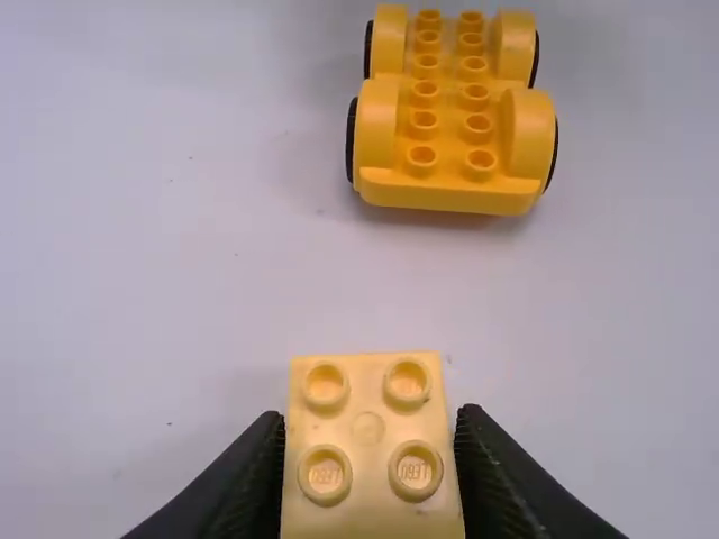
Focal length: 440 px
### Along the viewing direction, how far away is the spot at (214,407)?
10.6 centimetres

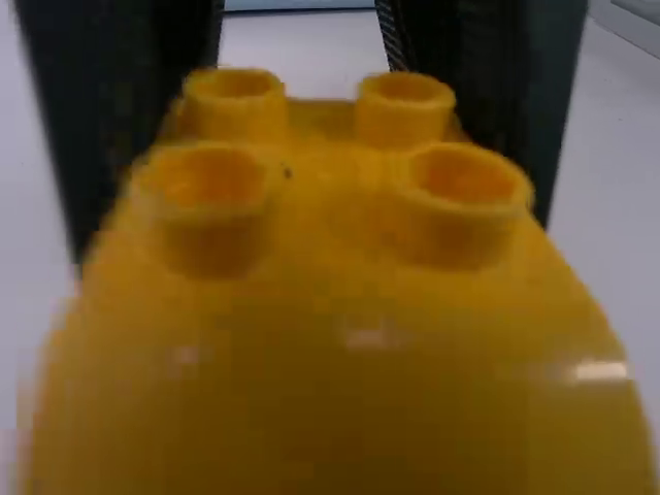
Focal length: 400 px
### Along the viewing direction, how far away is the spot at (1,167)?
18.7 centimetres

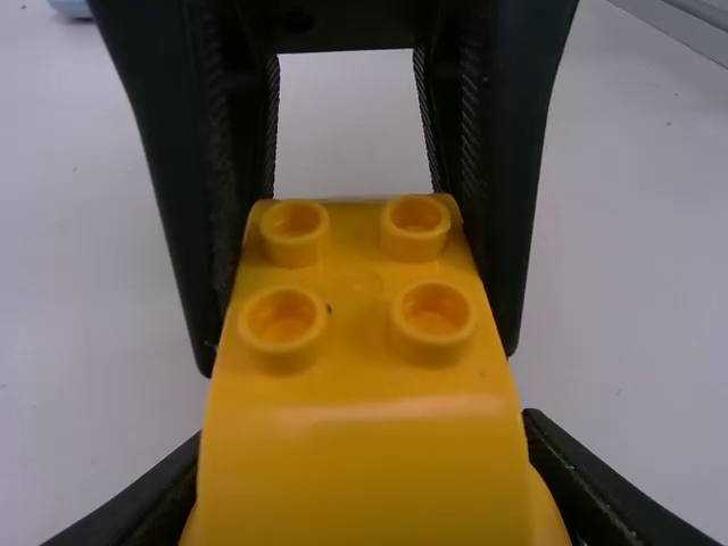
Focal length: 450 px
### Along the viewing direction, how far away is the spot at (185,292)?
5.9 centimetres

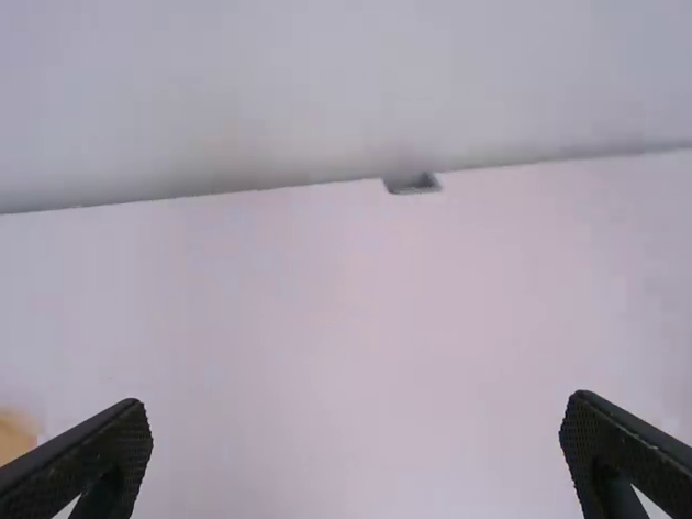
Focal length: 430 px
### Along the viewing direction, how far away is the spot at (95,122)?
38.5 centimetres

